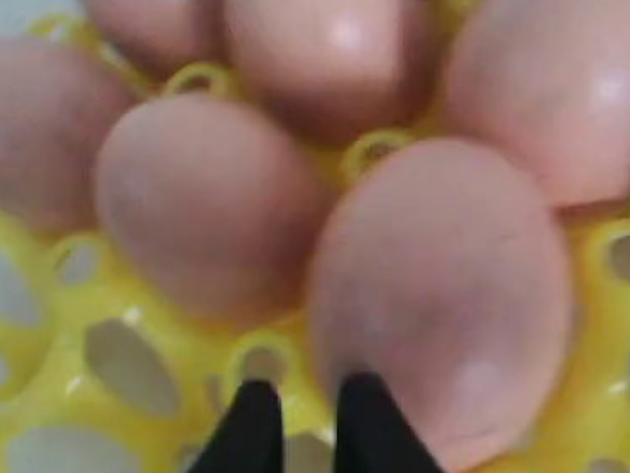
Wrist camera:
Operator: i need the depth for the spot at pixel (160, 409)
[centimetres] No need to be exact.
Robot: 18
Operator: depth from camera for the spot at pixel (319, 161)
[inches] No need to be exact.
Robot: 7
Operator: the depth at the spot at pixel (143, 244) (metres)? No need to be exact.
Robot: 0.15
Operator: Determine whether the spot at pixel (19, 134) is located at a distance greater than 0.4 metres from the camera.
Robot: No.
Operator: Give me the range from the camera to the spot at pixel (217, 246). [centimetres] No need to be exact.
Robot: 15
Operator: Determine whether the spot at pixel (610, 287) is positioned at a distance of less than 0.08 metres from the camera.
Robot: No.
